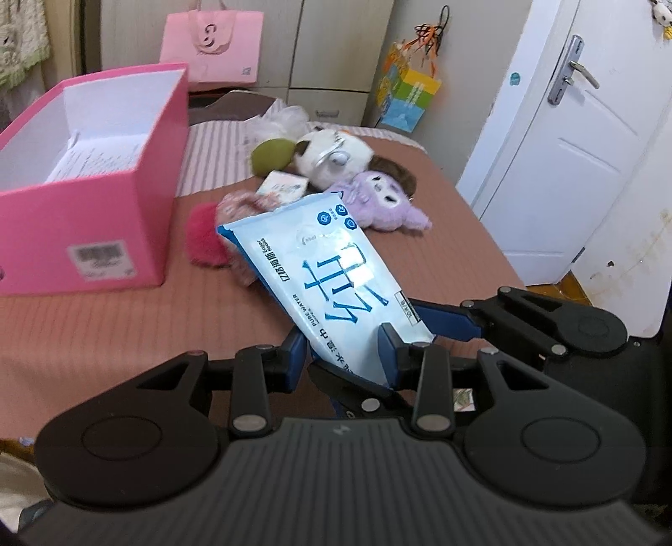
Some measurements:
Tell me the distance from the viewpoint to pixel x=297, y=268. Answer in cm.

16 cm

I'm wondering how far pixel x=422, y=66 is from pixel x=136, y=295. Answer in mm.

899 mm

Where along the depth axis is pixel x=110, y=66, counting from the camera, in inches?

27 in

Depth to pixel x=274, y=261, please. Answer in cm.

15 cm

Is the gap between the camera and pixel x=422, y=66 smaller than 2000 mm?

yes

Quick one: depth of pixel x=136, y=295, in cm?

21 cm

